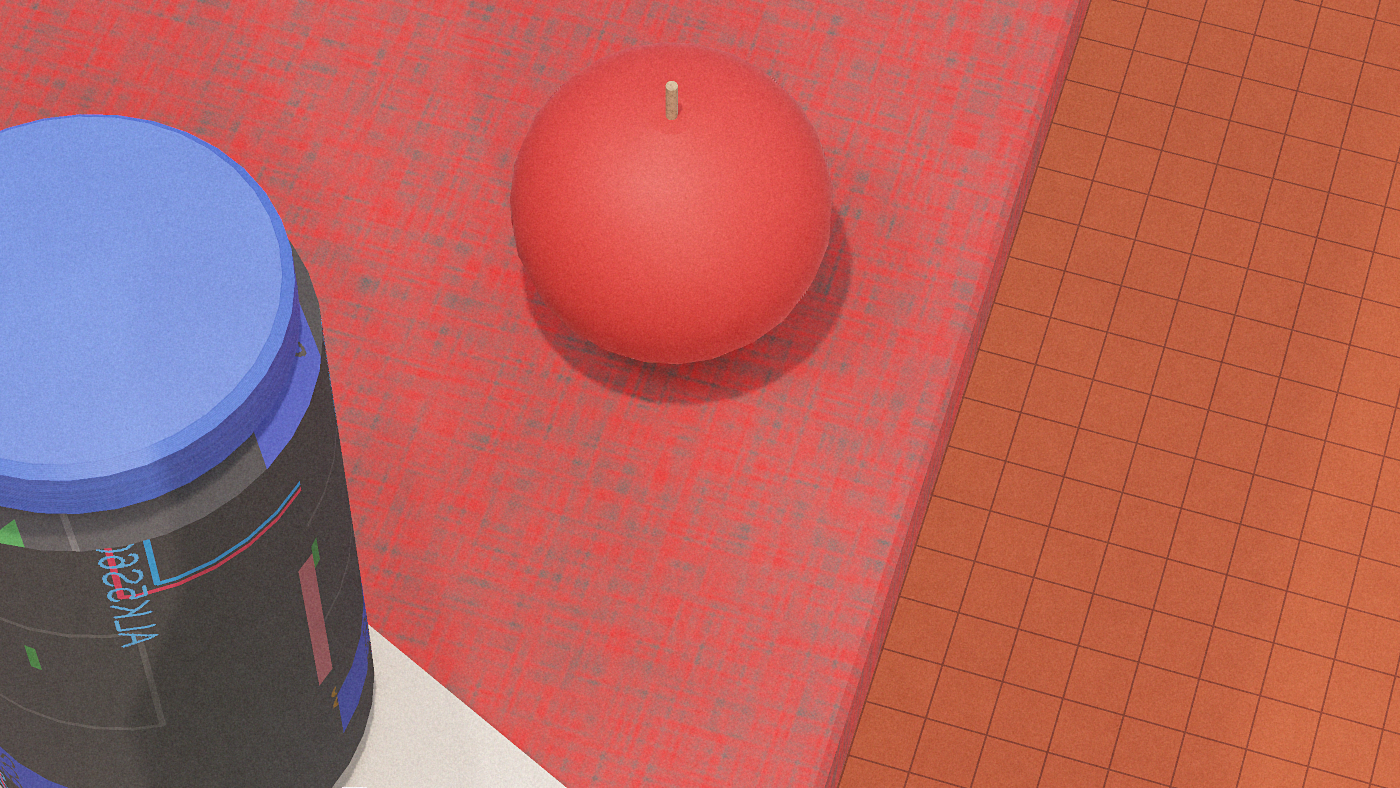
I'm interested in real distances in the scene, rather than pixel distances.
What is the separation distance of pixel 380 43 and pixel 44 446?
25.8 centimetres

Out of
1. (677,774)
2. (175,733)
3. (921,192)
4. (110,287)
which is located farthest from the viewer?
(921,192)

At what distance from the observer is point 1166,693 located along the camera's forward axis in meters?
1.436

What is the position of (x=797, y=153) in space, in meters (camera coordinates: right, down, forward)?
(0.020, -0.050, 0.744)

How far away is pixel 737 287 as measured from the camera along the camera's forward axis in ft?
2.421

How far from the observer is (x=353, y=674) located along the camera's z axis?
0.700m

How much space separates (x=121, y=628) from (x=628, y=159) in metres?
0.166

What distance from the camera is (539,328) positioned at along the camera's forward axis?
784mm

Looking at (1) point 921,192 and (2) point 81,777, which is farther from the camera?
(1) point 921,192

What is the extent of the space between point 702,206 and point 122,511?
174 millimetres

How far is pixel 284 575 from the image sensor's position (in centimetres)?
63.9

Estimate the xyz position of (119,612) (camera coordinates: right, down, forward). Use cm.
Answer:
(-10.1, 3.8, 61.8)

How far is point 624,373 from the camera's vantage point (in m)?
0.778

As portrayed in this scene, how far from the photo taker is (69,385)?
59.3 centimetres

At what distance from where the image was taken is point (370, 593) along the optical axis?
74.9 cm

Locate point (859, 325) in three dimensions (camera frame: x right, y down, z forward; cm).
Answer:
(3.5, -1.5, 78.5)

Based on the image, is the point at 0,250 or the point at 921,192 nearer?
the point at 0,250

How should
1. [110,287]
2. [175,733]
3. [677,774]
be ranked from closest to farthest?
1. [110,287]
2. [175,733]
3. [677,774]

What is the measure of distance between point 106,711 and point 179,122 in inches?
8.00

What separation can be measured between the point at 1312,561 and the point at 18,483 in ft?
3.137

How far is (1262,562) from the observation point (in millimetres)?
1468

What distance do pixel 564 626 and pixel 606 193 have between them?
92 mm

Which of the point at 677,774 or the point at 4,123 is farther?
the point at 4,123
